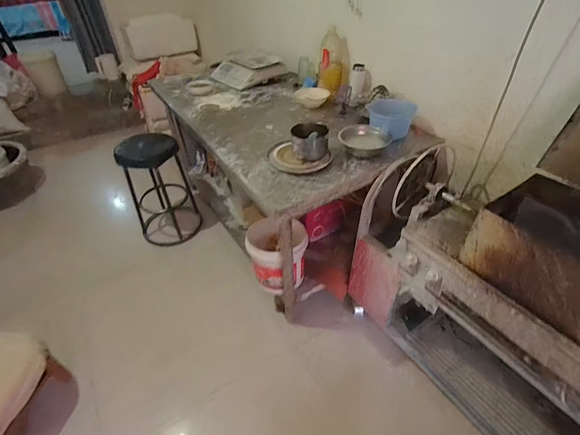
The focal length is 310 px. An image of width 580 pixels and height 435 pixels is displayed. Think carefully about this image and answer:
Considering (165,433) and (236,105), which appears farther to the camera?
(236,105)

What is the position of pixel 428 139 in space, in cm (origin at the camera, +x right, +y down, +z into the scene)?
(55.6, -31.5, 125.4)

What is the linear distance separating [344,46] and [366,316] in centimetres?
132.2

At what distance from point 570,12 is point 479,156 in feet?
1.50

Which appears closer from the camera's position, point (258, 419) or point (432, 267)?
point (432, 267)

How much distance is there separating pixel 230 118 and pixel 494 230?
1155 mm

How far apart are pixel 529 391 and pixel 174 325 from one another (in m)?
1.64

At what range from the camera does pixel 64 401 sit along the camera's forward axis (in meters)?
1.23

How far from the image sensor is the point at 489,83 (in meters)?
1.11

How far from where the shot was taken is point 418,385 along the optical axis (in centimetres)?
125.1

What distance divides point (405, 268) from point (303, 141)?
0.57 metres

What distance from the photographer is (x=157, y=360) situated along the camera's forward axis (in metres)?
1.50

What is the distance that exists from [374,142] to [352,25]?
68.3cm

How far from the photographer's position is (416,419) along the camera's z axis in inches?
45.56

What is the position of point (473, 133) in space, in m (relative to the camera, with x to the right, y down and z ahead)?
(0.702, -0.322, 1.190)

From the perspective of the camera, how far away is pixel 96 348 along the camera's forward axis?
1546 millimetres

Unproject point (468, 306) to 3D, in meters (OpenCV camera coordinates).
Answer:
(0.535, 0.265, 0.935)

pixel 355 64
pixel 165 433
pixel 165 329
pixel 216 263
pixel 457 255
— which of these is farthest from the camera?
pixel 216 263

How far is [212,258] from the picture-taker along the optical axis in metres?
1.96

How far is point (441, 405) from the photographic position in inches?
47.20

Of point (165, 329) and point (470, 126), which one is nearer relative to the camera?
point (470, 126)

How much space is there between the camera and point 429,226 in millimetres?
1032

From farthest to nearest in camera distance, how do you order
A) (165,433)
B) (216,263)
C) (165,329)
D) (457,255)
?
(216,263) → (165,329) → (165,433) → (457,255)
